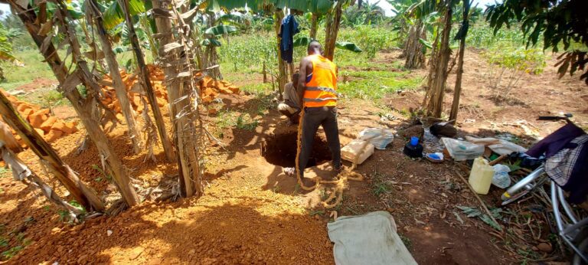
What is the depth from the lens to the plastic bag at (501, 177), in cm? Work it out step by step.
Edge pixels: (501, 164), (501, 188)
Physical span across the view ≈ 31.5 cm
Apparent span = 188 - 164 = 24 px
Focal length ≈ 240 px
Depth = focal length × physical span / apparent span = 240 × 31.5 / 24 = 315.0 cm
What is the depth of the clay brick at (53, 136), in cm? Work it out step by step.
Edge pixels: (46, 140), (62, 131)
Physical span across the view ≈ 33.6 cm
Apparent span = √((62 - 46)² + (140 - 131)²) = 18 px
Depth = focal length × physical span / apparent span = 240 × 33.6 / 18 = 448.0 cm
